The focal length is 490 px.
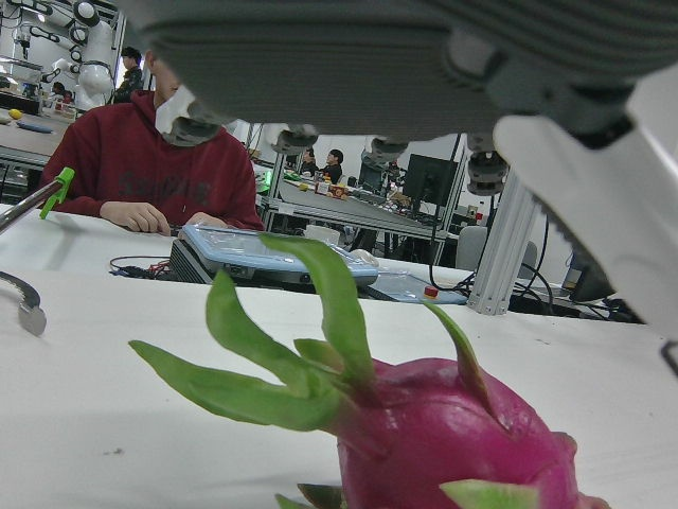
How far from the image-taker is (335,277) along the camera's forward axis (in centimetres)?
18.3

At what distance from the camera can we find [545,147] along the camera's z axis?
8.4cm

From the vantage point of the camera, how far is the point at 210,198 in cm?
140.4

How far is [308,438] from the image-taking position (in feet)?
1.090

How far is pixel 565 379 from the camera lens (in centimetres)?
58.7

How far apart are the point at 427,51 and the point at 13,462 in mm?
281

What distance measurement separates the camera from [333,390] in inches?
7.59

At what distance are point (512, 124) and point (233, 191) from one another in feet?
4.714

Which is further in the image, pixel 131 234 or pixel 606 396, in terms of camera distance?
pixel 131 234

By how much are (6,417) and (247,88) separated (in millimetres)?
282

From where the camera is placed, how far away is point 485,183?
0.187m

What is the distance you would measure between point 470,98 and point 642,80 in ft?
0.095

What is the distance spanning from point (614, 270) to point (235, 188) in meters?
1.443

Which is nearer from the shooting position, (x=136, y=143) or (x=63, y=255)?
(x=63, y=255)

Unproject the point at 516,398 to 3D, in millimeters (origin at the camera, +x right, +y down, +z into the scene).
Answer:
(81, 67, 226)

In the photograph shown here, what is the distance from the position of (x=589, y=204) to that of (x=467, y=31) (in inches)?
1.42

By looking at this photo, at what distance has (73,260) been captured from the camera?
2.694 feet

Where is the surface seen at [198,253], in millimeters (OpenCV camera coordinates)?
(-214, 2, 737)

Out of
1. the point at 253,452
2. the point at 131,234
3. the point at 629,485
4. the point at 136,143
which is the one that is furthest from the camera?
the point at 136,143

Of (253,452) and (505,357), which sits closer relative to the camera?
(253,452)

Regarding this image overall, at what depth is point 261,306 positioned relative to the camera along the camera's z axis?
1.855ft

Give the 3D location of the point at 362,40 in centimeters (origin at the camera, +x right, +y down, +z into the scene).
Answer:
(0.4, -3.5, 8.1)

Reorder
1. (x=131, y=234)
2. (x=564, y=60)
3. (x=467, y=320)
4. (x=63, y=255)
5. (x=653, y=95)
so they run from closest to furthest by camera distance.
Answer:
1. (x=564, y=60)
2. (x=653, y=95)
3. (x=467, y=320)
4. (x=63, y=255)
5. (x=131, y=234)
